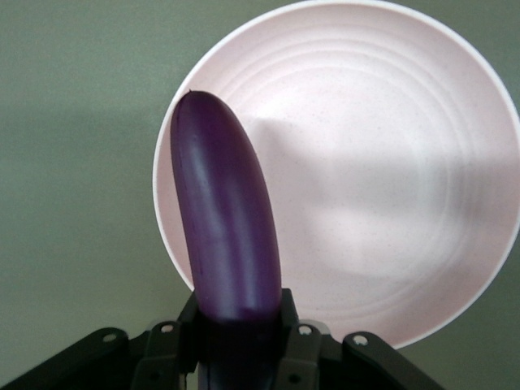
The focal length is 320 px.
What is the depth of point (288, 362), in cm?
9.1
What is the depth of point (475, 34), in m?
0.168
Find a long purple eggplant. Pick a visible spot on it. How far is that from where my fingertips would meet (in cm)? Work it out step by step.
Where the fingertips would meet: pixel (242, 317), depth ≈ 16.4 cm
Long purple eggplant: pixel (226, 214), depth ≈ 11.8 cm
Ahead = object depth - fingertip depth = 11.8 - 16.4 = -4.6 cm
Right of the fingertips ≈ -0.3 cm
Down from the fingertips ≈ -5.6 cm
Total distance = √(ahead² + right² + down²) = √((-4.6)² + (-0.3)² + (-5.6)²) = 7.3 cm
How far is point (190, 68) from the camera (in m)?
0.191
